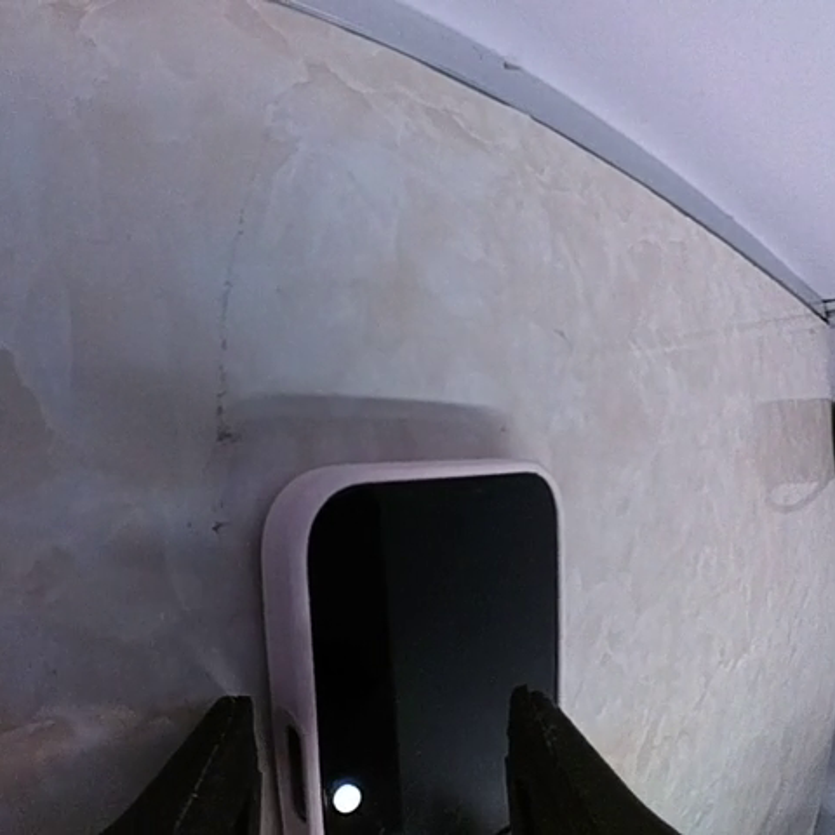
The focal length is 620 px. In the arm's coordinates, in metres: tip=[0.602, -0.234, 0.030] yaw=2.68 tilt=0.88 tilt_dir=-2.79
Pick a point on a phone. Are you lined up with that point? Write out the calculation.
Phone: at (413, 573)
Going straight down, the gripper lands at: (362, 715)
Gap right in the image ≈ 0.012 m
Gap up in the image ≈ 0.024 m
Image right, in the arm's axes = (cos(yaw), sin(yaw)) = (cos(2.68), sin(2.68)) = (-0.895, 0.445)
Image up, in the arm's axes = (-sin(yaw), cos(yaw)) = (-0.445, -0.895)
Move = gap right * image right + gap up * image up = 0.012 * (-0.895, 0.445) + 0.024 * (-0.445, -0.895) = (-0.021, -0.016) m
Goal = tip + move = (0.602, -0.234) + (-0.021, -0.016) = (0.581, -0.250) m
Length of the move = sqrt((-0.021)^2 + (-0.016)^2) = 0.026 m
Lined up (within 0.02 m)? 0.026 >= 0.02, so no
